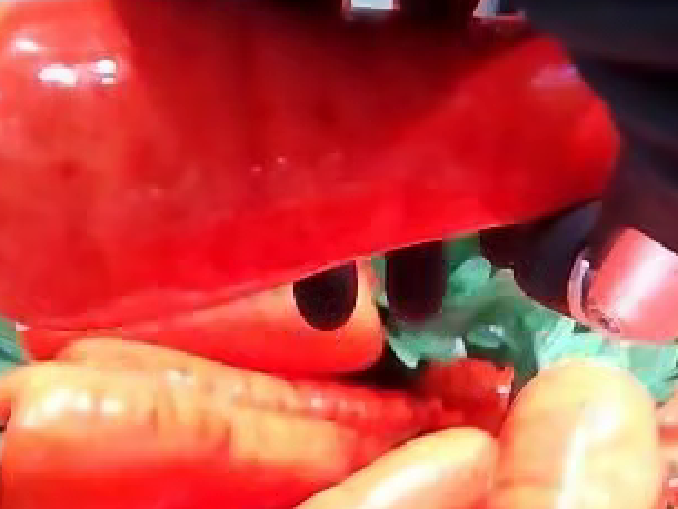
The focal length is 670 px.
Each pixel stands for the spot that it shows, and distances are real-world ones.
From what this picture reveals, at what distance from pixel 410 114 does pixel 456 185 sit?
0.013 meters

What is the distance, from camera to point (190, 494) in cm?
18.6

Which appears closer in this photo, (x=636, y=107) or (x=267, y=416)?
(x=636, y=107)

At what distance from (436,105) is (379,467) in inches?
4.94

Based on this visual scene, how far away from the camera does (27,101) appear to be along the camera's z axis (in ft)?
0.240

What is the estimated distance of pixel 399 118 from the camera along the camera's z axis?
0.095 metres

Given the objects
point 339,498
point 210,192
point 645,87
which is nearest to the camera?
point 645,87

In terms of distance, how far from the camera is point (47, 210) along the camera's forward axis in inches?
2.94

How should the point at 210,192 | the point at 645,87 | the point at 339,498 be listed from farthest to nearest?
the point at 339,498 → the point at 210,192 → the point at 645,87

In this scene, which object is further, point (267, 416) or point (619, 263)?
point (267, 416)

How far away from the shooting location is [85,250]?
7.7 cm

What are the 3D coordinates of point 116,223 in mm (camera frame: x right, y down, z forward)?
(-24, -3, 77)

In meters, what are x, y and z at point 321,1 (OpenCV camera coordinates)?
(-0.002, -0.034, 0.096)

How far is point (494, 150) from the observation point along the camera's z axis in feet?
0.333

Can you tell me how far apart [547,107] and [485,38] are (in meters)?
0.014

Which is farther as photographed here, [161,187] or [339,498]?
[339,498]

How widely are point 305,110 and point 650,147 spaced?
4.2cm

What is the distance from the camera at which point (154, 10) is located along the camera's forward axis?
0.265 ft

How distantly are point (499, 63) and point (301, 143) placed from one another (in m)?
0.034

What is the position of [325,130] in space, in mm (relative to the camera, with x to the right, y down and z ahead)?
(-1, -16, 91)

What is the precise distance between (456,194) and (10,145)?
0.193 ft

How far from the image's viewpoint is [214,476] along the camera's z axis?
0.188 metres

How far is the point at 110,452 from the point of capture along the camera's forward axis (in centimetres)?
17.5
